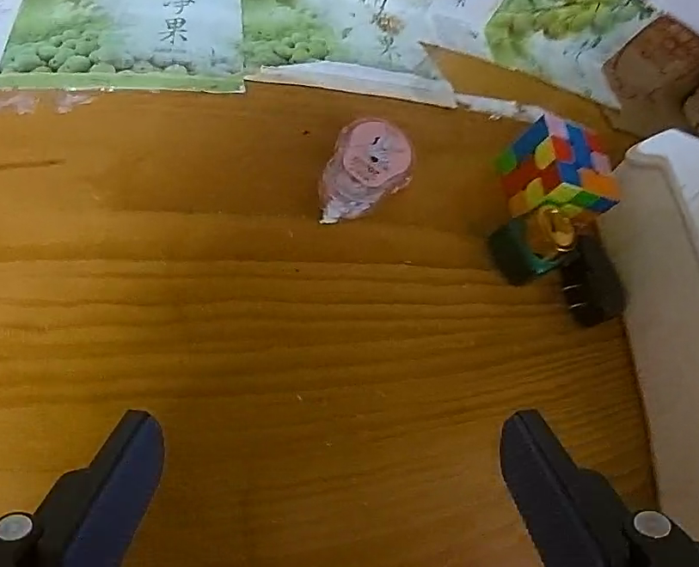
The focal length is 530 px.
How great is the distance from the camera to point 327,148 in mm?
309

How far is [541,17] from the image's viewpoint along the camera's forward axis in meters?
0.409

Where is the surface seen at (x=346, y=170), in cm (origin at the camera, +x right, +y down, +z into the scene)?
(-0.2, -6.2, 28.6)

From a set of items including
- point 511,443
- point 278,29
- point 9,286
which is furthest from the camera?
point 278,29

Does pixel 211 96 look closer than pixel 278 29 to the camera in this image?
Yes

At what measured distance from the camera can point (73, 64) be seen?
0.267 m

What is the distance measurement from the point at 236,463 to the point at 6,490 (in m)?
0.107

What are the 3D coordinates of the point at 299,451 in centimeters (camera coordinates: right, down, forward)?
(-2.3, 7.9, 23.8)

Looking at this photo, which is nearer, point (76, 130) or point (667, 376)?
point (76, 130)

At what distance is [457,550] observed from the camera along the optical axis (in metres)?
0.246

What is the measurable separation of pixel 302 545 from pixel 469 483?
0.314ft

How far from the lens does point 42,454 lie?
19.3 cm

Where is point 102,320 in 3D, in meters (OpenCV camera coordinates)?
(-0.114, 0.018, 0.225)

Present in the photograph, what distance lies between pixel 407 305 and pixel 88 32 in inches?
10.26

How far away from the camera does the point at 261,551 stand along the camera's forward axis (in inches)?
8.40

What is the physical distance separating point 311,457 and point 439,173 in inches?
7.72

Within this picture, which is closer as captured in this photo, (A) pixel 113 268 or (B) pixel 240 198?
(A) pixel 113 268

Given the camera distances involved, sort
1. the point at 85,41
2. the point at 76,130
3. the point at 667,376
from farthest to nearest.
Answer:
the point at 667,376, the point at 85,41, the point at 76,130

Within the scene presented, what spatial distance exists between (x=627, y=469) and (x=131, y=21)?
441mm

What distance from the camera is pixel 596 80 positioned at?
463 mm

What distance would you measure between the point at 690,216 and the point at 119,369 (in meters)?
0.337

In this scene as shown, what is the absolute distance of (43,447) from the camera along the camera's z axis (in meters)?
0.195

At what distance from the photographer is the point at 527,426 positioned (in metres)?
0.105
